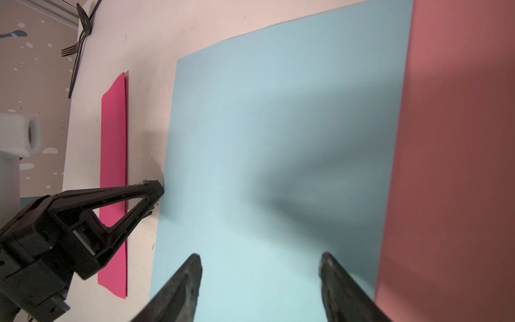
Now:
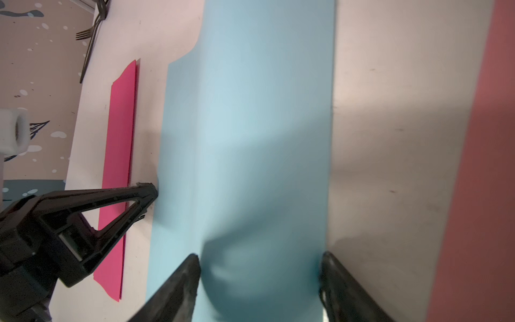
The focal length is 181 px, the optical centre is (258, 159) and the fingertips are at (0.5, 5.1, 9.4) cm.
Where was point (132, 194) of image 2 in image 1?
[138, 191]
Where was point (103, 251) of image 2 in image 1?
[114, 245]
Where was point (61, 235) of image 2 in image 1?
[75, 231]
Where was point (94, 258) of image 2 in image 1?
[107, 252]
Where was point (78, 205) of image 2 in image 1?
[89, 203]
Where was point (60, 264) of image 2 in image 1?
[75, 258]
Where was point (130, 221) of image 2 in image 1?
[138, 217]
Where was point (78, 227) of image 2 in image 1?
[90, 223]
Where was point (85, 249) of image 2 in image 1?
[98, 244]
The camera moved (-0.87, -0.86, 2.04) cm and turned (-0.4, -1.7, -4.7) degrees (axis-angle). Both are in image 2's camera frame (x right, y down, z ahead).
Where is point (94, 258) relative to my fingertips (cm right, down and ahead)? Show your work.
Same point in image 1: (107, 252)
Lens distortion: small
Without the rotation = (107, 252) rotated by (0.4, 1.7, 4.7) degrees = (110, 236)
Parallax in y = 236 − 258 = -22 px
Pixels from centre = 236 − 159 = 77 px
Depth = (focal length × move down − pixels from centre × move ahead) ÷ parallax = (181 × (-0.86) − 77 × 2.04) ÷ (-22) = (-155.66 − 157.08) ÷ (-22) = -312.74 ÷ (-22) = 14.2 cm
Right of the camera ≈ -12.9 cm
Down from the camera ≈ 7.3 cm
Offset = (right, down, depth) − fingertips = (-12.9, 7.3, 14.2) − (0.5, 5.1, 9.4) = (-13.4, 2.2, 4.8) cm
Between the fingers? no
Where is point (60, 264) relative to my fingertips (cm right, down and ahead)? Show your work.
Same point in image 1: (75, 258)
Lens distortion: small
Without the rotation = (75, 258) rotated by (0.4, 1.7, 4.7) degrees = (79, 239)
Parallax in y = 239 − 264 = -25 px
Pixels from centre = 239 − 159 = 80 px
Depth = (focal length × move down − pixels from centre × move ahead) ÷ parallax = (181 × (-0.86) − 80 × 2.04) ÷ (-25) = (-155.66 − 163.2) ÷ (-25) = -318.86 ÷ (-25) = 12.8 cm
Right of the camera ≈ -14.1 cm
Down from the camera ≈ 7.0 cm
Offset = (right, down, depth) − fingertips = (-14.1, 7.0, 12.8) − (0.5, 5.1, 9.4) = (-14.6, 1.9, 3.4) cm
Between the fingers? no
